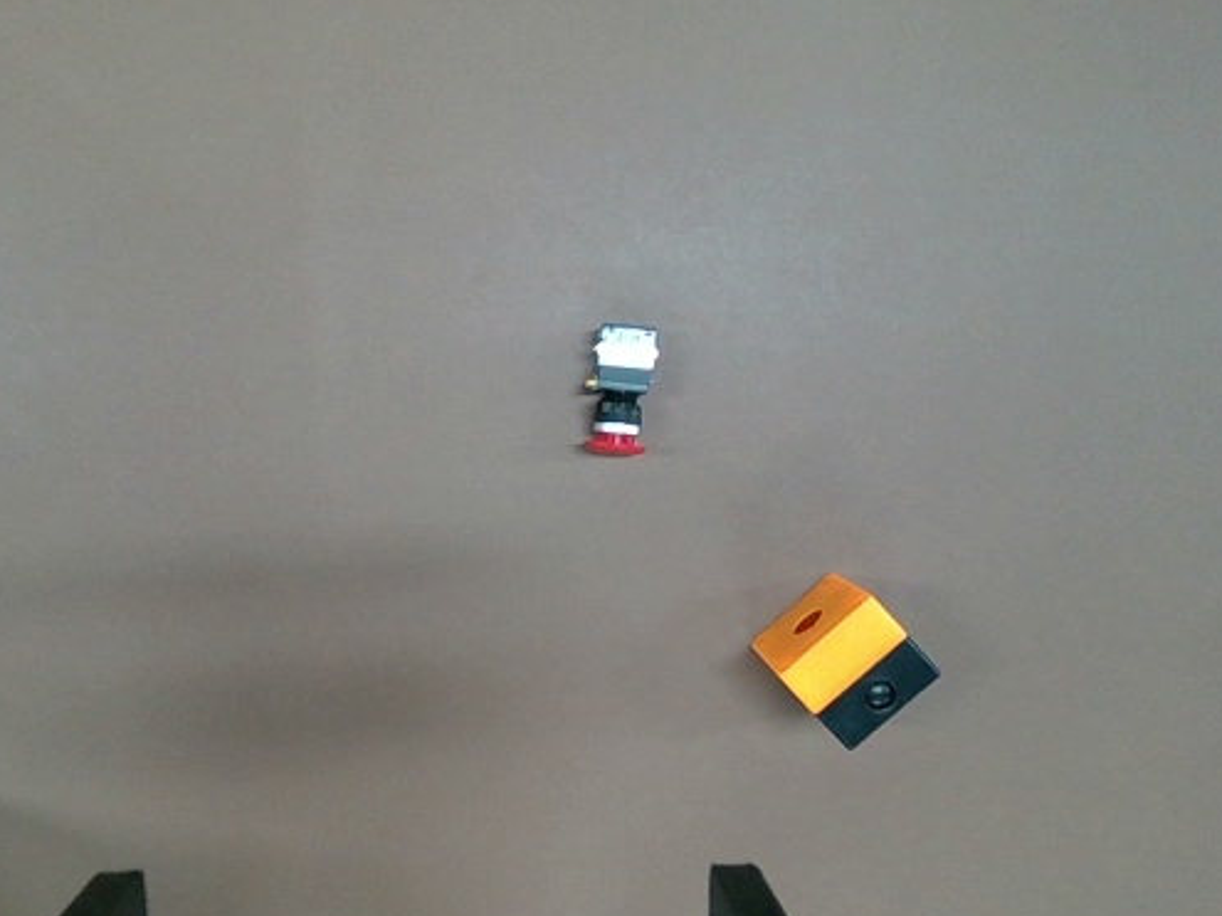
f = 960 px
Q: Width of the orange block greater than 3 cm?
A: yes
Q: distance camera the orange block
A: 55.3 cm
